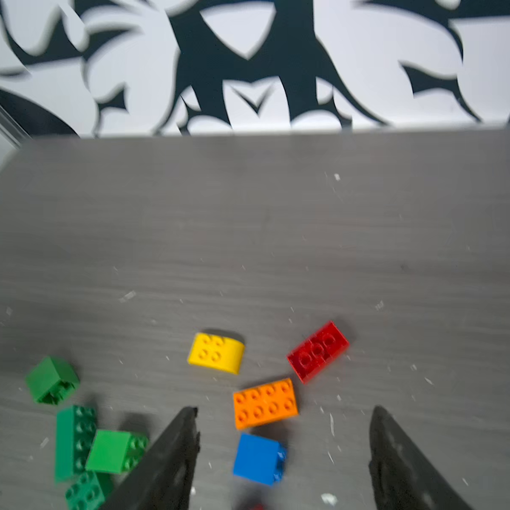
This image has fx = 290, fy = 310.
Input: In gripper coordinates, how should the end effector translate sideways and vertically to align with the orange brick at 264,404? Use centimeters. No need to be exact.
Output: It's 2 cm left and 16 cm down in the gripper's frame.
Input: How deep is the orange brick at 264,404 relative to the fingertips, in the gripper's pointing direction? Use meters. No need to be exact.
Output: Still 0.13 m.
